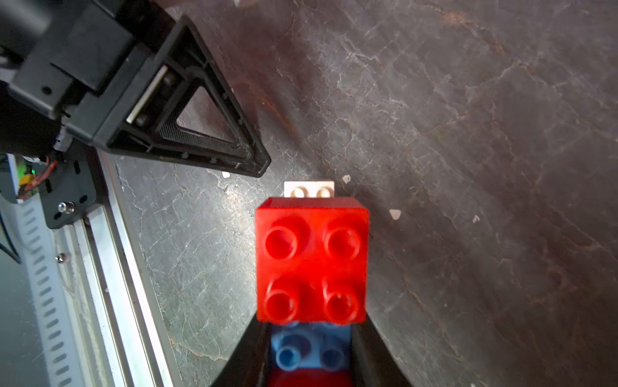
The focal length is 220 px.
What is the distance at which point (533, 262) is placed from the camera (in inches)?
6.32

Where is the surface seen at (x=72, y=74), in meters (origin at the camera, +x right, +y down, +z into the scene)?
(-0.091, -0.041, 0.085)

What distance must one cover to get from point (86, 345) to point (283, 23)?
1.180ft

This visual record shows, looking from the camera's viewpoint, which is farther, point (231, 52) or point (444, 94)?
point (231, 52)

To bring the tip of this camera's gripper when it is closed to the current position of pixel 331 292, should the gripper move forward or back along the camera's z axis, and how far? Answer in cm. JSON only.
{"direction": "back", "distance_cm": 3.6}

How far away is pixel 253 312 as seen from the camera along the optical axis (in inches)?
7.59

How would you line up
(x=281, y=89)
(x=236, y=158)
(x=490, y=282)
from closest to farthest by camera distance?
(x=236, y=158), (x=490, y=282), (x=281, y=89)

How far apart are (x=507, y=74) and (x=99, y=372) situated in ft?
1.460

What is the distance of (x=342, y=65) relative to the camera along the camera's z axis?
0.204 m

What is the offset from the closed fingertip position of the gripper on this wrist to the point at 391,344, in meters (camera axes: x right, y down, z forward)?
(0.068, 0.063, 0.076)

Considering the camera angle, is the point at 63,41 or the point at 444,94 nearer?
the point at 63,41

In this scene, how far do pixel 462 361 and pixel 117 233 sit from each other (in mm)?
330

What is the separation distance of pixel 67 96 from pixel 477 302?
0.264m

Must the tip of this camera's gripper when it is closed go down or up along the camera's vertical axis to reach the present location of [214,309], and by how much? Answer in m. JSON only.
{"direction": "down", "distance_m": 0.052}

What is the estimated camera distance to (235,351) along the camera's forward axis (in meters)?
0.067

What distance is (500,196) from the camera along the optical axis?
0.169m

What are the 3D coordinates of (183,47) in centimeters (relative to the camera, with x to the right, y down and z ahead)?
(-5.5, -5.9, 9.7)

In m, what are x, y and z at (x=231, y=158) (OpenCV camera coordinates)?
(-0.044, -0.017, 0.130)

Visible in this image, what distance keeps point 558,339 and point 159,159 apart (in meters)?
0.279

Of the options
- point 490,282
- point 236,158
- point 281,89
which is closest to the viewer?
point 236,158

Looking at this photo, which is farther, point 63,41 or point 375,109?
point 375,109

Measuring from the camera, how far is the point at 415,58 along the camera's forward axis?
0.193 meters

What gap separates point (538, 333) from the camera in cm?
15.5

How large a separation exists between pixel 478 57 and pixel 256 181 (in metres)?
0.217

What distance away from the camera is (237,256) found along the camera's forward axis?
0.661 ft

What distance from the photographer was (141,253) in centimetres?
22.0

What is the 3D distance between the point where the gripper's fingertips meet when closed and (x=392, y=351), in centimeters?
12.2
